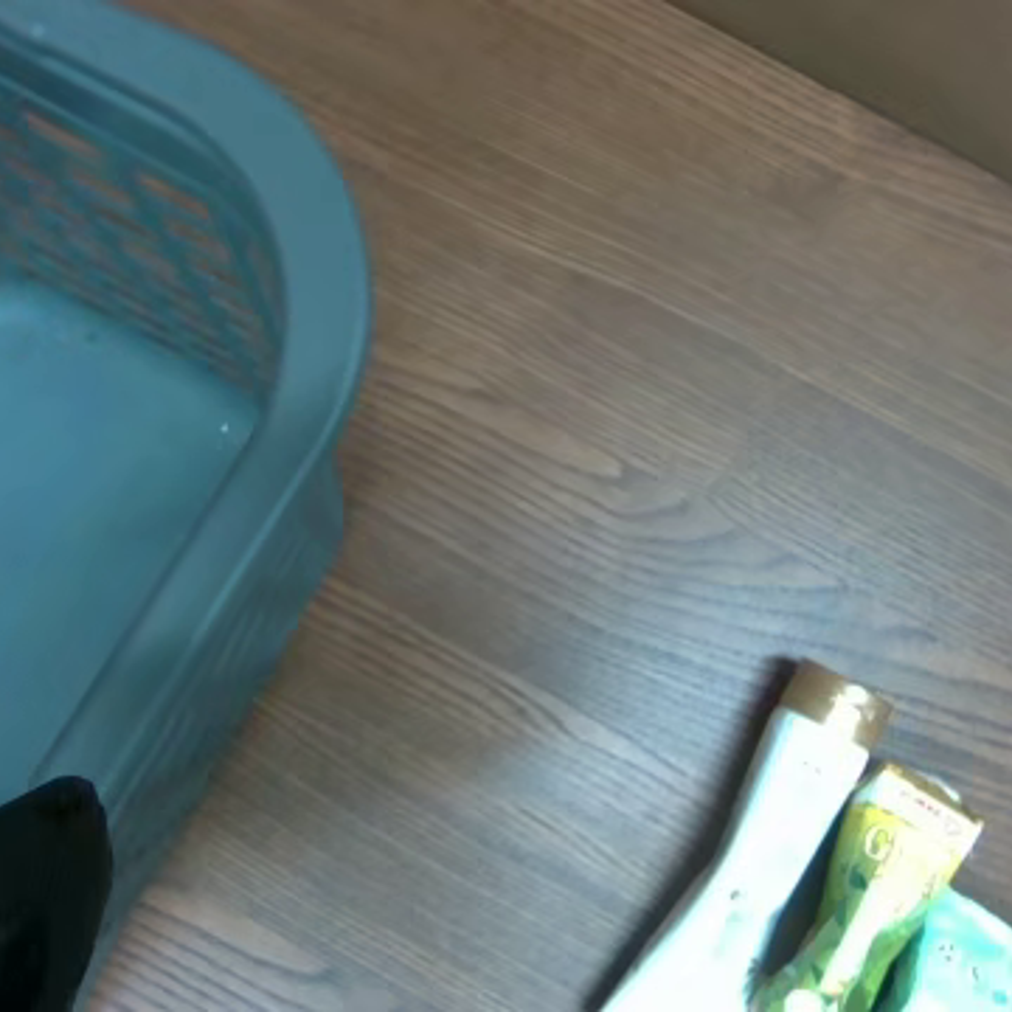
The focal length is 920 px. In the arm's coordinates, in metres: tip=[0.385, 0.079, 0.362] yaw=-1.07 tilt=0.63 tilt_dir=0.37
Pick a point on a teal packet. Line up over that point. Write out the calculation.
Teal packet: pixel (971, 968)
Spot straight below the gripper: (496, 699)
Gap right in the image ~ 0.224 m
Gap up in the image ~ -0.122 m
Image right, in the arm's axes = (cos(yaw), sin(yaw)) = (cos(-1.07), sin(-1.07)) = (0.480, -0.877)
Image up, in the arm's axes = (-sin(yaw), cos(yaw)) = (0.877, 0.480)
Move = gap right * image right + gap up * image up = 0.224 * (0.480, -0.877) + (-0.122) * (0.877, 0.480) = (0.001, -0.255) m
Goal = tip + move = (0.385, 0.079) + (0.001, -0.255) = (0.386, -0.176) m
Length of the move = sqrt(0.001**2 + (-0.255)**2) = 0.255 m
Lined up before moving (within 0.02 m)? 0.255 >= 0.02, so no
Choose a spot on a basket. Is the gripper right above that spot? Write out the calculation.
Basket: pixel (46, 184)
Spot straight below the gripper: (496, 699)
Gap right in the image ~ -0.153 m
Gap up in the image ~ 0.169 m
Image right, in the arm's axes = (cos(yaw), sin(yaw)) = (cos(-1.07), sin(-1.07)) = (0.480, -0.877)
Image up, in the arm's axes = (-sin(yaw), cos(yaw)) = (0.877, 0.480)
Move = gap right * image right + gap up * image up = -0.153 * (0.480, -0.877) + 0.169 * (0.877, 0.480) = (0.075, 0.215) m
Goal = tip + move = (0.385, 0.079) + (0.075, 0.215) = (0.460, 0.294) m
Length of the move = sqrt(0.075**2 + 0.215**2) = 0.228 m
Lined up (within 0.02 m)? 0.228 >= 0.02, so no
